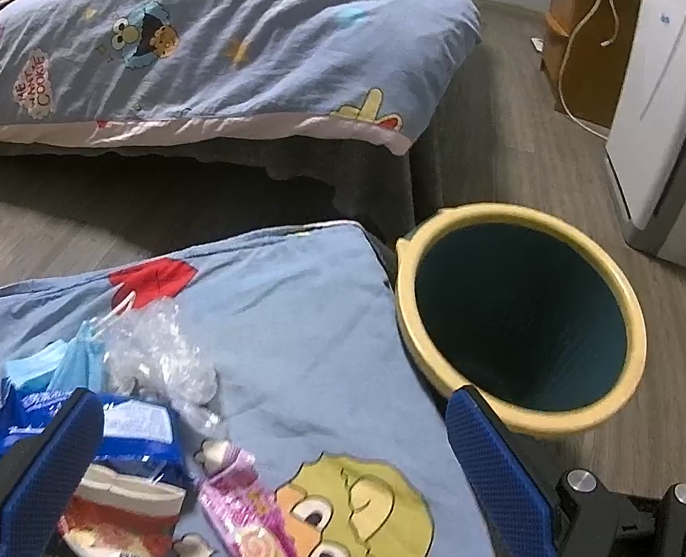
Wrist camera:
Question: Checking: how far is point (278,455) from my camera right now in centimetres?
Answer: 29.7

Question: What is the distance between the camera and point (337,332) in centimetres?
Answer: 37.0

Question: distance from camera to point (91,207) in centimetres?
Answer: 84.4

